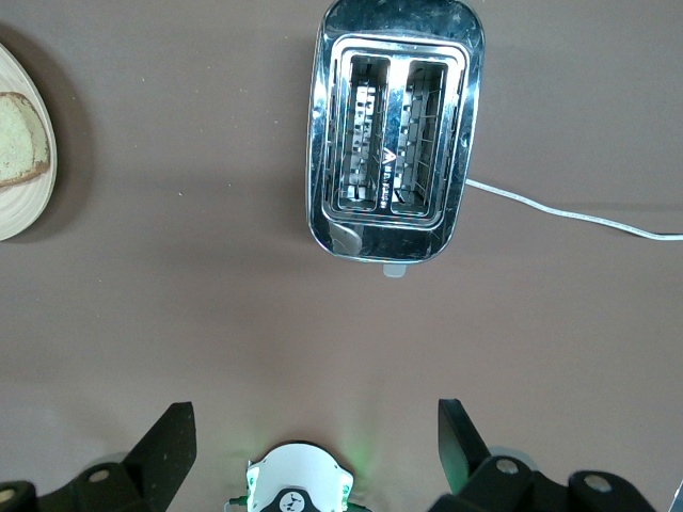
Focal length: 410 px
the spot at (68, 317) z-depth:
653 mm
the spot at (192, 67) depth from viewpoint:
534 mm
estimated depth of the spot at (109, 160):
575 mm
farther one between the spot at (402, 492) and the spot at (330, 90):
The spot at (402, 492)
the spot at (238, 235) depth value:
603 mm
